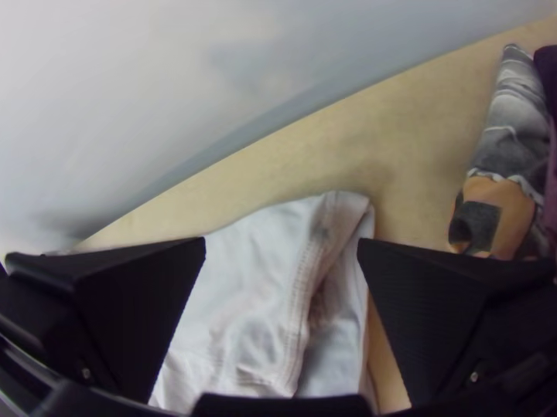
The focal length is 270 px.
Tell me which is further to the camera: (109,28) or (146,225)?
(146,225)

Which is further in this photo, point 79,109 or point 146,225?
point 146,225

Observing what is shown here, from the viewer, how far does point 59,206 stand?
340 millimetres

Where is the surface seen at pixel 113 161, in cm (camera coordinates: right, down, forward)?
(-20.6, -5.3, 28.1)

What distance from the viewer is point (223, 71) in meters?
0.21

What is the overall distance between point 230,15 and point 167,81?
0.272ft

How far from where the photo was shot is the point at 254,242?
0.638 feet

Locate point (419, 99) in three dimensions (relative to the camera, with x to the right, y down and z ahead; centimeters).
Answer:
(10.2, -7.6, 16.0)

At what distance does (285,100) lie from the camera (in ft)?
0.84

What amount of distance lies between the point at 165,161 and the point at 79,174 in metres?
0.13

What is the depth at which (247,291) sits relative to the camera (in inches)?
7.67

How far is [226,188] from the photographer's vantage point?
0.24 metres

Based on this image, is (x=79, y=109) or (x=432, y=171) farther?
(x=79, y=109)

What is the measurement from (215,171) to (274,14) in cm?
15.2

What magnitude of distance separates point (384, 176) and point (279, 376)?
0.16 metres

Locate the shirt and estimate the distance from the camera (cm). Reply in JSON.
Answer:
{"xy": [251, 301], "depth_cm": 19.1}

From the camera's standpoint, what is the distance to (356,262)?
0.534 feet

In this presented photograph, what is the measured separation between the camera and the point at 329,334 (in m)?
0.16
